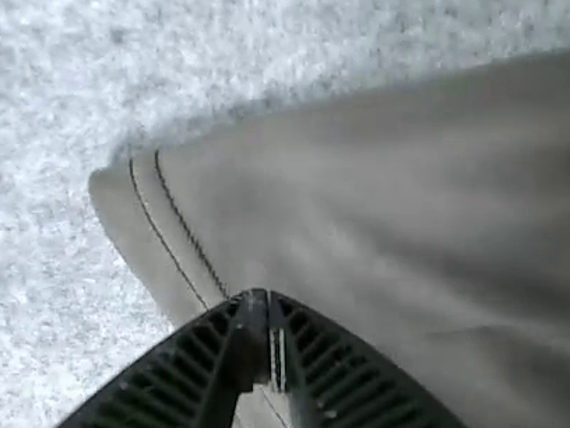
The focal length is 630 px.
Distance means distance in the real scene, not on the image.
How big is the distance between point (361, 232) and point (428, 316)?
3.5 cm

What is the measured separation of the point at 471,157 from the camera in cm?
16.0

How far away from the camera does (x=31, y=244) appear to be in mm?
173

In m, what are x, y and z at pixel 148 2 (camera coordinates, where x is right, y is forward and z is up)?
(-0.030, 0.142, 0.047)

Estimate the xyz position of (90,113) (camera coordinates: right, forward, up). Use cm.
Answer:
(-4.7, 15.5, 2.4)

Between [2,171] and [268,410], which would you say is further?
[268,410]

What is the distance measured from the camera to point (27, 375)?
198 mm

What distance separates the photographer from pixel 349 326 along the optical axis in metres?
0.184

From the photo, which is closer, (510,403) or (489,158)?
(489,158)

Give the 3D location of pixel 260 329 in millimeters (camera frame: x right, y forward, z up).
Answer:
(-5, 123, -22)

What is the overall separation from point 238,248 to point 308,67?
54mm

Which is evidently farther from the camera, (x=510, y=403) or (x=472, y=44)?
(x=510, y=403)

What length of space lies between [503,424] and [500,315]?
4.5cm

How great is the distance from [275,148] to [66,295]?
0.249ft

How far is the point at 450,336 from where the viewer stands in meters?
0.188

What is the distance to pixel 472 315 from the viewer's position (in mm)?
185

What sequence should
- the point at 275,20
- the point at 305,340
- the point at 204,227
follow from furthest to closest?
the point at 204,227, the point at 275,20, the point at 305,340

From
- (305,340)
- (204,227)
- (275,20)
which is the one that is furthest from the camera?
(204,227)

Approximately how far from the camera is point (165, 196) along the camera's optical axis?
16.6 centimetres

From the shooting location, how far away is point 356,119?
155 mm

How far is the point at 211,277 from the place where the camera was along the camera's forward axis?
17.8 centimetres

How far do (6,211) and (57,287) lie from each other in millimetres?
26

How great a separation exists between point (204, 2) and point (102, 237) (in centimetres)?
6.9
